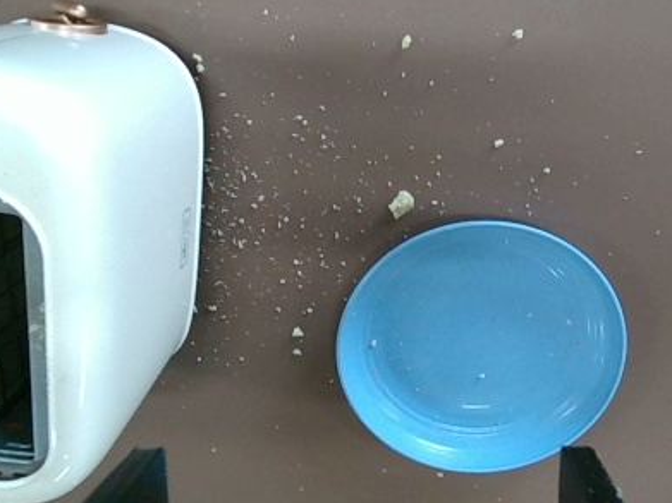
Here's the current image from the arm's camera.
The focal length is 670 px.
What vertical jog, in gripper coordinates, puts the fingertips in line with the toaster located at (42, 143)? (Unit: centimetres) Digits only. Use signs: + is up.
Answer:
8.0
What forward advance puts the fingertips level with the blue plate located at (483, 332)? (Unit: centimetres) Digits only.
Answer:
30.4
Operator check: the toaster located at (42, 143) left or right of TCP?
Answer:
left
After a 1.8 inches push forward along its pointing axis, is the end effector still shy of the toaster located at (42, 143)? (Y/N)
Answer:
Y
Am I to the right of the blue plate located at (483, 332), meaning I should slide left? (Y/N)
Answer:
N
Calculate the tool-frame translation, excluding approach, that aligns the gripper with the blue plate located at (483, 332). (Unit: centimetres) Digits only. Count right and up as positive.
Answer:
[6.4, -5.1]
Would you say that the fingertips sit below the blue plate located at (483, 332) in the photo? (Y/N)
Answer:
Y
